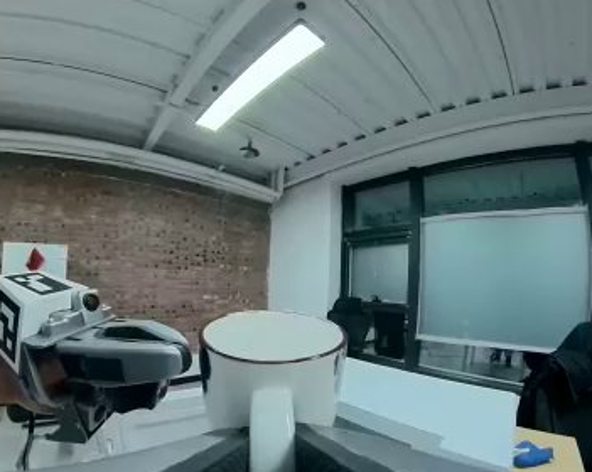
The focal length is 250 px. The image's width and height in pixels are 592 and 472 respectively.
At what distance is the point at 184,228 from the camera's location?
310.2 centimetres

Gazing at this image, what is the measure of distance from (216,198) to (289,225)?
109.4 centimetres

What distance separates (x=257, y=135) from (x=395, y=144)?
4.927 feet

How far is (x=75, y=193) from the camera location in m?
2.262

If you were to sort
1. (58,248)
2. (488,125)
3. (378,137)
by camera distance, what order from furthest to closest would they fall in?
1. (378,137)
2. (488,125)
3. (58,248)

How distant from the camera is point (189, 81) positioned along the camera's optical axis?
5.907 feet

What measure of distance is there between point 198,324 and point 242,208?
5.810ft

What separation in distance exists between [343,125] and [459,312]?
228.1cm

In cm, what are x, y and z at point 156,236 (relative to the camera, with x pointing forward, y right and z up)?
(283.2, -165.0, 5.0)

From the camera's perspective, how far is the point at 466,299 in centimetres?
227.3

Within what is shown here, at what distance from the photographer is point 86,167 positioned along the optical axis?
7.816 ft

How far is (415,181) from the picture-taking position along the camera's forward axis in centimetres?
287.7

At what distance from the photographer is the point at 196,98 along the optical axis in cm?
225.2

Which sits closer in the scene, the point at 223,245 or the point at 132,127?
the point at 132,127

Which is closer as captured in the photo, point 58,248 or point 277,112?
point 58,248

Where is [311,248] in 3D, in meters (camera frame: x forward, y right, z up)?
(3.444, 0.204, -0.164)

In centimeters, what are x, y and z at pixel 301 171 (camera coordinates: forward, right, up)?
(363.4, 7.2, 90.4)

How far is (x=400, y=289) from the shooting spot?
279.9cm

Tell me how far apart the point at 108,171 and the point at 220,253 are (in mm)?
1714

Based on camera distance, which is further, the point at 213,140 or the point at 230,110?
the point at 213,140

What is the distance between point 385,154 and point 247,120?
4.930 ft

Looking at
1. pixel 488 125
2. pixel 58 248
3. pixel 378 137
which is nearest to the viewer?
pixel 58 248

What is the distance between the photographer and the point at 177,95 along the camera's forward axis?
193.0 centimetres
